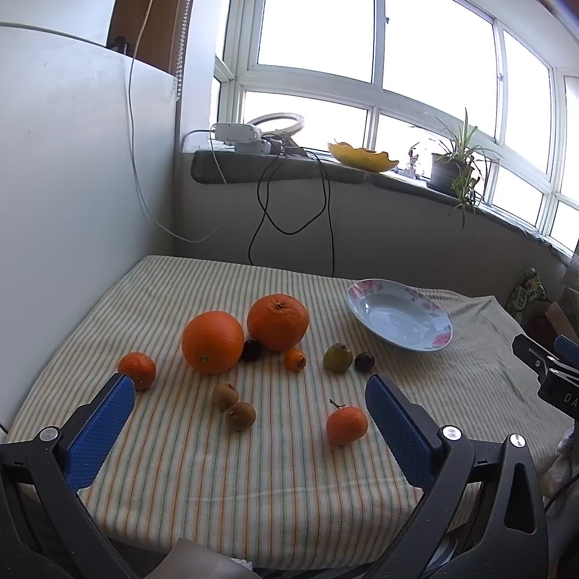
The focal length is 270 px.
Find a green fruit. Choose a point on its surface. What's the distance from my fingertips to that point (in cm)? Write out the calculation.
Where the fingertips would meet: pixel (250, 366), depth ~ 13.1 cm
Green fruit: pixel (338, 357), depth ~ 29.2 cm
Ahead = object depth - fingertip depth = 29.2 - 13.1 = 16.1 cm
Right of the fingertips ~ 9.8 cm
Down from the fingertips ~ 3.5 cm
Distance = sqrt(ahead**2 + right**2 + down**2) = sqrt(16.1**2 + 9.8**2 + 3.5**2) = 19.2 cm
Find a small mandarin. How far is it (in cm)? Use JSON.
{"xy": [346, 425], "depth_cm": 20.5}
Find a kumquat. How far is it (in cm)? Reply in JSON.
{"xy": [295, 358], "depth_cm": 29.1}
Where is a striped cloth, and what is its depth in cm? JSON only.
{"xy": [211, 467], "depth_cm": 19.3}
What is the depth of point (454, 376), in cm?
28.7
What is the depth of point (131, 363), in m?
0.241
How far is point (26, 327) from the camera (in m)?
0.232
